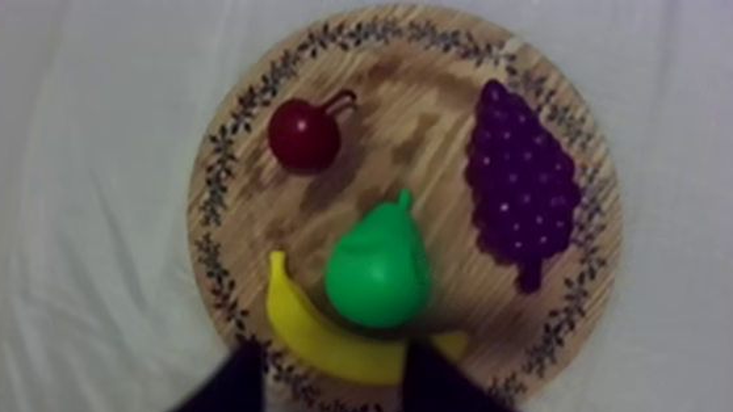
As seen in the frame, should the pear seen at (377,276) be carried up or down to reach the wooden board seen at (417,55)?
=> up
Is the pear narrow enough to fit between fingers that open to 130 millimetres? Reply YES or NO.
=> YES
